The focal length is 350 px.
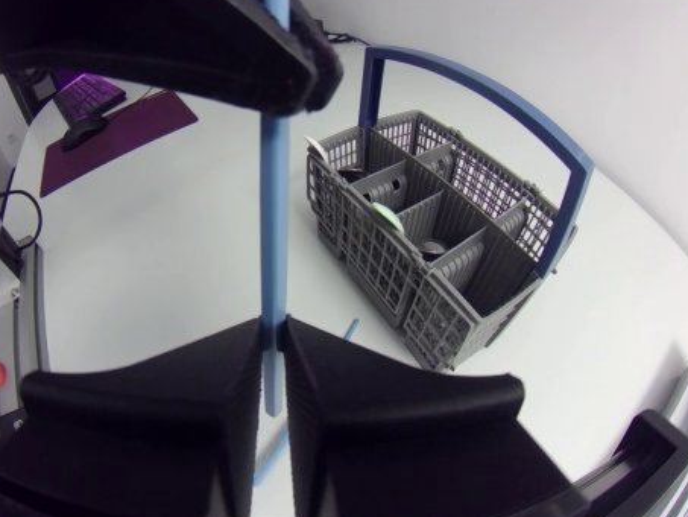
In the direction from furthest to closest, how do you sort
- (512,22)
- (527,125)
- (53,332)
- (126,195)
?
1. (512,22)
2. (126,195)
3. (53,332)
4. (527,125)

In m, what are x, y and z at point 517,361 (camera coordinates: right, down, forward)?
(0.176, 0.102, 0.304)

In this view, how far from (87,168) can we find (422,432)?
68.5 cm

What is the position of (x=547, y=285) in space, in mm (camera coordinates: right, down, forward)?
(244, 35, 359)

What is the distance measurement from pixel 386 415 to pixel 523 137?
65.8cm

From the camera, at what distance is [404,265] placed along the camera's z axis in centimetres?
25.0

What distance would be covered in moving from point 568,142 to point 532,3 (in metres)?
0.531

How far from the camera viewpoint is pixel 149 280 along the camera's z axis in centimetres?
35.1

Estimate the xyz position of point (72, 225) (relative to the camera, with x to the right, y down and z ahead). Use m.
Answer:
(-0.407, -0.044, 0.403)

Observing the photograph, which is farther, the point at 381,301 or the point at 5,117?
the point at 5,117

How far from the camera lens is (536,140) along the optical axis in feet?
1.810

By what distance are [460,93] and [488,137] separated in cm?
17.8

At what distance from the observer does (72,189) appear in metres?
0.457

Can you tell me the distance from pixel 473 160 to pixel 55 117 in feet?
3.460

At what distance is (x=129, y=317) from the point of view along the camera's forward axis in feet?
1.048

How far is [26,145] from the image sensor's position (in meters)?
0.590

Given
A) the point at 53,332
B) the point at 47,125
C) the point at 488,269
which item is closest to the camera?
the point at 488,269

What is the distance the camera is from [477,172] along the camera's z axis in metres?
0.327

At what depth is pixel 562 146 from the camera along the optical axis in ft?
0.538

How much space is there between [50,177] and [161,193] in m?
0.316

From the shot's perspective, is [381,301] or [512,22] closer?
[381,301]

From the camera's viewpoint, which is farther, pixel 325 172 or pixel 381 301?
pixel 381 301

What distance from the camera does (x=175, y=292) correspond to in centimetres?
34.3
